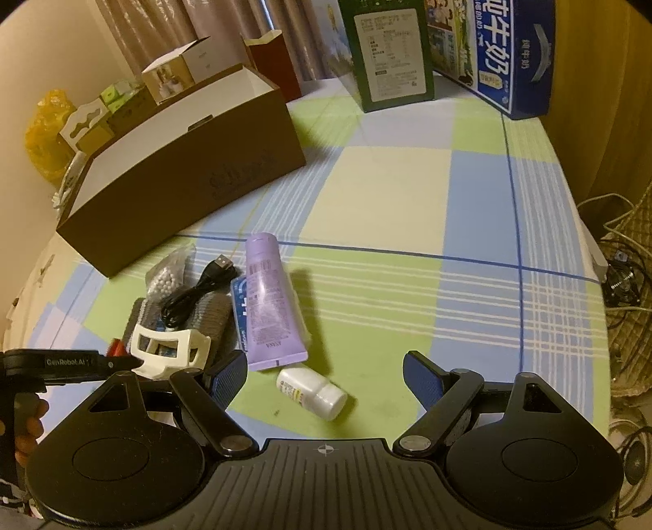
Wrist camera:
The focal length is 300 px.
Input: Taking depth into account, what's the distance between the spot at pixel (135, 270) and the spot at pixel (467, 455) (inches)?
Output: 16.9
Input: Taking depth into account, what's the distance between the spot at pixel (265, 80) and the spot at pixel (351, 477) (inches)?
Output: 17.1
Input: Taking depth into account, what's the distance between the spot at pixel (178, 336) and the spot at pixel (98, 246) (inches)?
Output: 9.2
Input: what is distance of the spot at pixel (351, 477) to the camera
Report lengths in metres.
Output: 0.048
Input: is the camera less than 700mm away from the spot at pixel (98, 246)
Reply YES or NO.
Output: YES
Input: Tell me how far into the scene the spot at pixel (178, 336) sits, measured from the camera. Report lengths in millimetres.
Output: 216
